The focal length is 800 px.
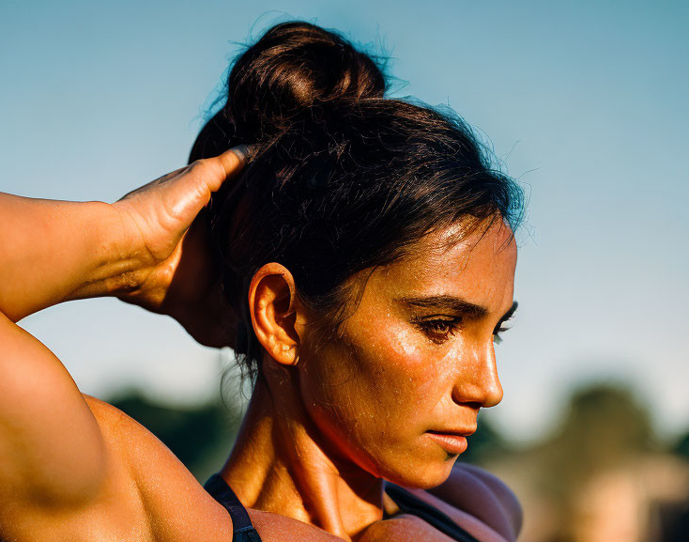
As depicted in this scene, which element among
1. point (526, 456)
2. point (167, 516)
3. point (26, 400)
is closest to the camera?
point (26, 400)

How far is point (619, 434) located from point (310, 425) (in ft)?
198

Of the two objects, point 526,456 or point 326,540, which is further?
point 526,456

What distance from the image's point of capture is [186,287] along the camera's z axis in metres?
2.13

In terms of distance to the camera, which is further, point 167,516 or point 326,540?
point 326,540

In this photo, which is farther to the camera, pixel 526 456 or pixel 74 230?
pixel 526 456

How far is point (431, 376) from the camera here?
1.88 metres

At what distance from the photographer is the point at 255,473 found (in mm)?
2123

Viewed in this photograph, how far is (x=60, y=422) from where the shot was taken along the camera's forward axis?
4.47 ft

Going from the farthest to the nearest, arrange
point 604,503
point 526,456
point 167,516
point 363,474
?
point 526,456 → point 604,503 → point 363,474 → point 167,516

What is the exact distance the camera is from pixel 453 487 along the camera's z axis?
2.81 m

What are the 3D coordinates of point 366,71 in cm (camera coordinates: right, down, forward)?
(6, -57, 232)

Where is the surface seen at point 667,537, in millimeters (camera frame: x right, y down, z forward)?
(15517, 12789, 38129)

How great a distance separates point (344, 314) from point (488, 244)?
1.29 feet

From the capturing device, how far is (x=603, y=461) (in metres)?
55.0

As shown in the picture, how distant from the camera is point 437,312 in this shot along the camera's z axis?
1883mm

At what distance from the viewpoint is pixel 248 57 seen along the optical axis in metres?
2.30

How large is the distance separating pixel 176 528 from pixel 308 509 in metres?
0.59

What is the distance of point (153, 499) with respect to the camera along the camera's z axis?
1574 mm

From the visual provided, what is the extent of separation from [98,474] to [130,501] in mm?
130

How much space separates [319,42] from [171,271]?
78cm

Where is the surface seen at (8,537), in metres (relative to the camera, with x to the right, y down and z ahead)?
(-0.59, 0.47, 1.41)

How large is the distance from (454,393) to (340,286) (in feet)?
1.24
